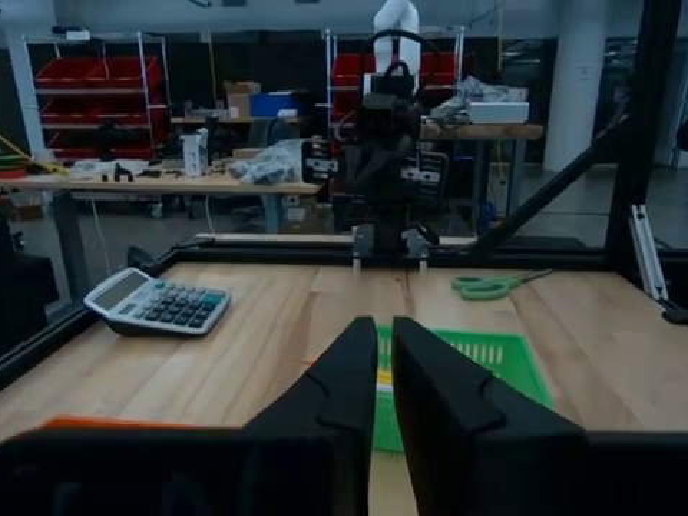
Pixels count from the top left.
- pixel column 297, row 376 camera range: 455 mm
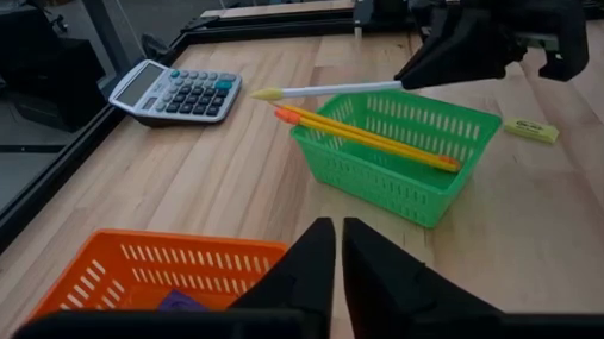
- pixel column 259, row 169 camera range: 406 mm
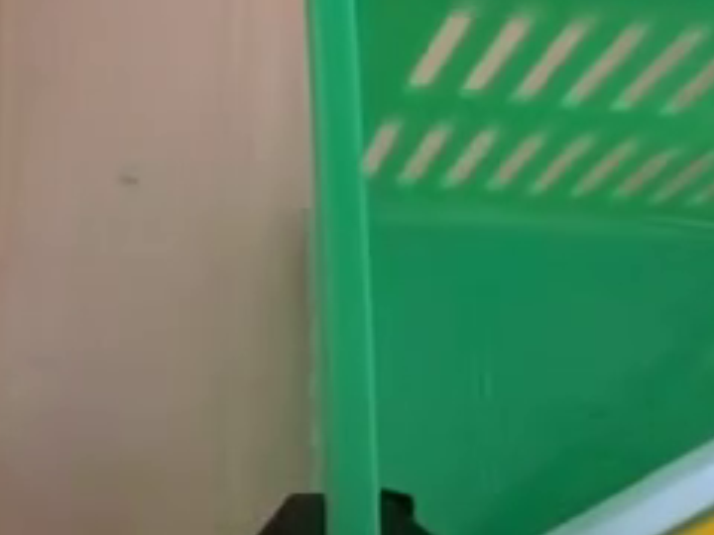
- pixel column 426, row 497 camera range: 141 mm
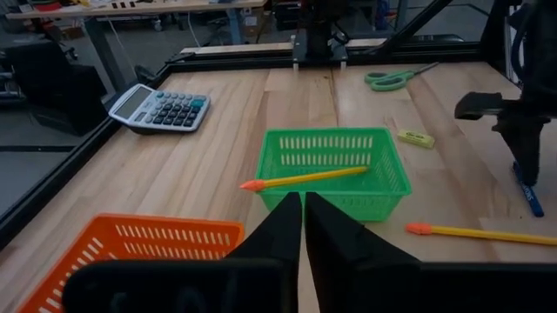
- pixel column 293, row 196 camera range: 99 mm
